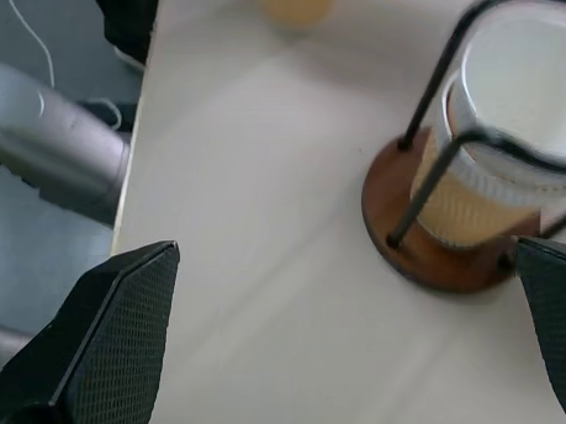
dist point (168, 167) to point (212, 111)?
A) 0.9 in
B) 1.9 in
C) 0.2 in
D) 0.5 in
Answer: B
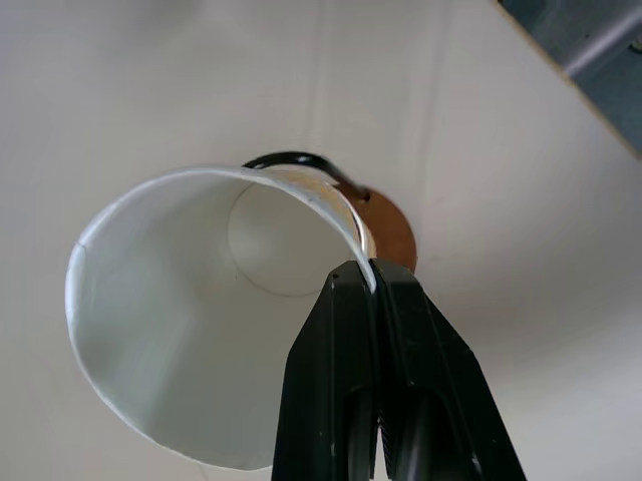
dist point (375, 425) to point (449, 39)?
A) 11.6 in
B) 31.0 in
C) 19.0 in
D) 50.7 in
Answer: A
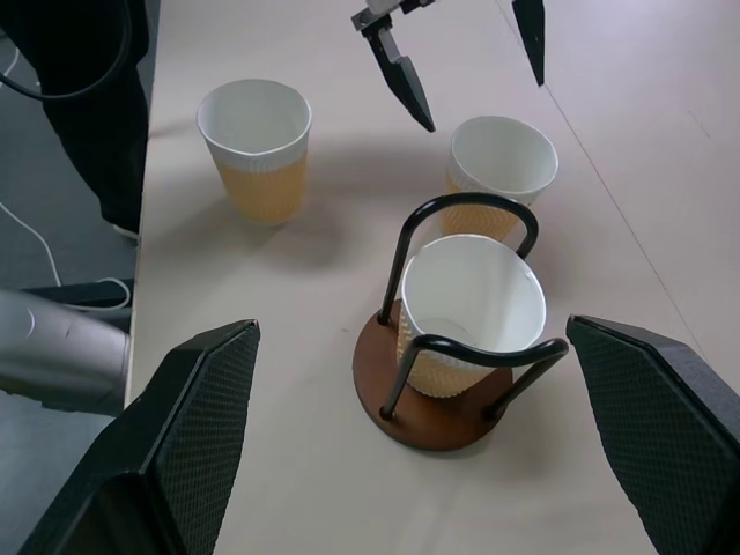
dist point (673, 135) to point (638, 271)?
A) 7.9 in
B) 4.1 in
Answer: A
